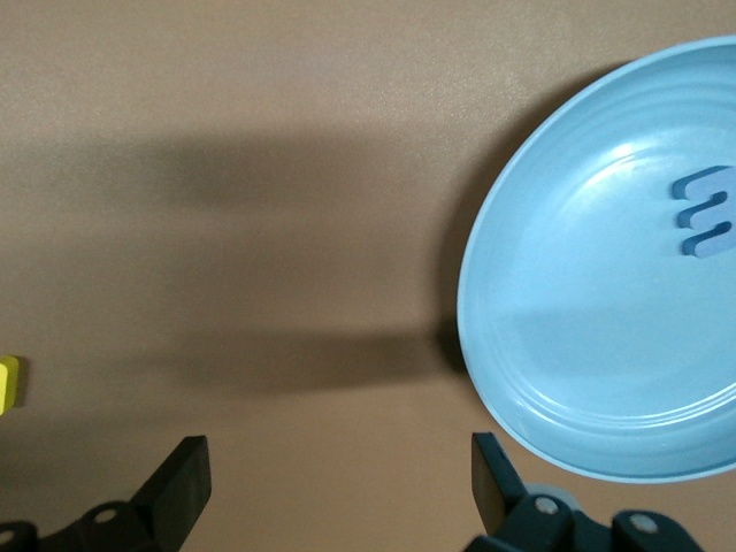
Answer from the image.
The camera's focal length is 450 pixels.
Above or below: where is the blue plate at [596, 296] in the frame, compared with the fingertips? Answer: above
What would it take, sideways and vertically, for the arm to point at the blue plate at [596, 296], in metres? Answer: right: 0.119, up: 0.045
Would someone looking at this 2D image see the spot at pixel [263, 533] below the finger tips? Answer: yes
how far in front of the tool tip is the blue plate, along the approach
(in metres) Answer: 0.051
